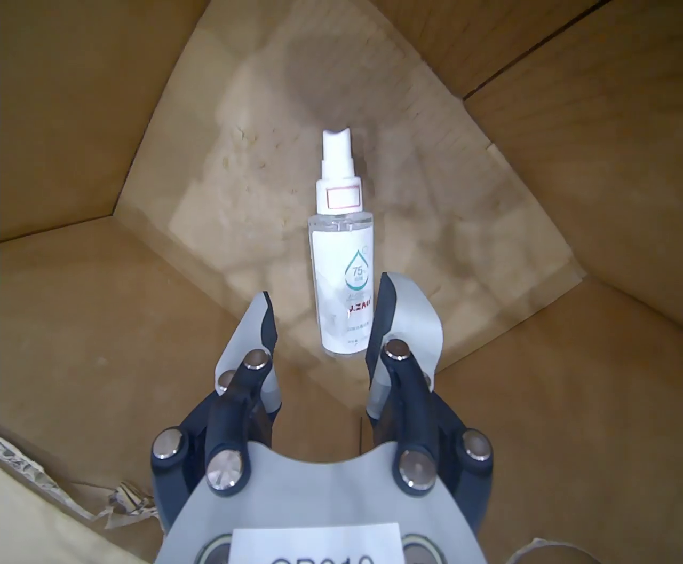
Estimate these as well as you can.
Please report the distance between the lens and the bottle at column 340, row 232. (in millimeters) 148
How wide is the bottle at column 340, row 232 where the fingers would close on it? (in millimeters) 38
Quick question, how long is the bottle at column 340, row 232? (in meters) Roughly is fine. 0.14
